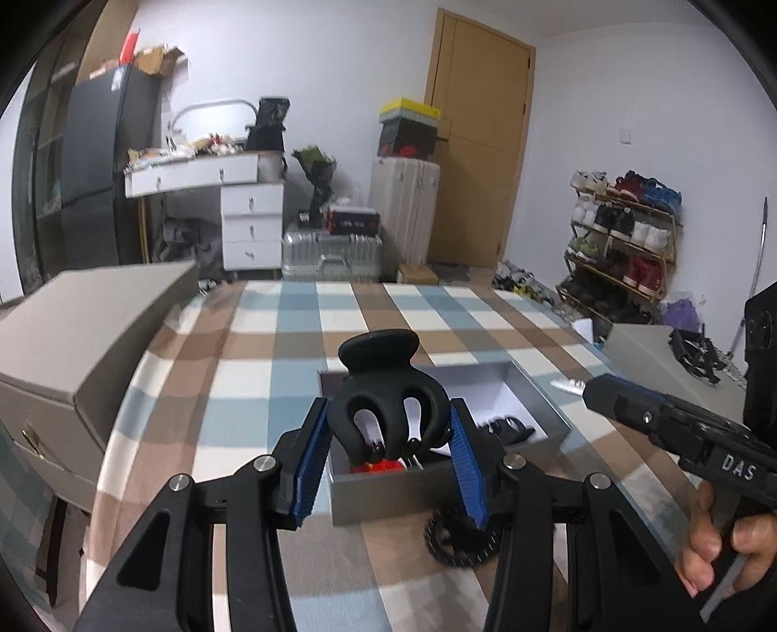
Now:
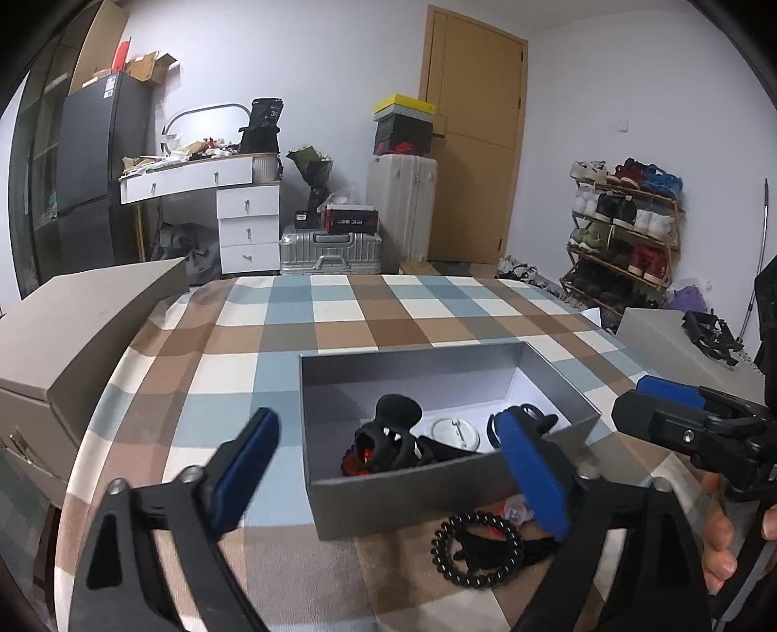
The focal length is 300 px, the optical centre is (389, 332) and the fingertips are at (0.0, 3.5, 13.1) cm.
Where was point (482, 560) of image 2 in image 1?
[467, 545]
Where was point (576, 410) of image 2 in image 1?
[551, 423]
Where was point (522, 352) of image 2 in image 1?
[508, 369]
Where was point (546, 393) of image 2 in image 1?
[526, 406]
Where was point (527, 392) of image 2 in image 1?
[510, 405]
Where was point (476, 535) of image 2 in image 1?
[465, 525]
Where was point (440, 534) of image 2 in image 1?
[432, 523]
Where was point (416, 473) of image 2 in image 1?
[421, 472]
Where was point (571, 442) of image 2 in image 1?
[545, 451]
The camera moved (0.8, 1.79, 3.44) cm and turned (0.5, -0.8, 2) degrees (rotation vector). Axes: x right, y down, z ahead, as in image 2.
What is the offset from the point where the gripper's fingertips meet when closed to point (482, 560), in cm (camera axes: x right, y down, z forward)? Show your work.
Match in image 1: (467, 545)
Lens distortion: too large to triangulate
Estimated depth ≈ 12.3 cm
Right of the camera ≈ 5.1 cm
Down from the camera ≈ 12.5 cm
From the fingertips = (right, down, depth) - fingertips = (5.1, 12.5, 12.3) - (0.0, 3.5, 13.1) = (5.1, 9.0, -0.8) cm
Would the fingertips close on that exact spot? no
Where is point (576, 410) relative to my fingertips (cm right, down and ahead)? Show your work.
Match in image 1: (551, 423)
Lens distortion: too large to triangulate
Estimated depth ≈ 17.7 cm
Right of the camera ≈ 13.3 cm
Down from the camera ≈ 5.5 cm
From the fingertips = (right, down, depth) - fingertips = (13.3, 5.5, 17.7) - (0.0, 3.5, 13.1) = (13.3, 2.0, 4.6) cm
Would the fingertips close on that exact spot? no
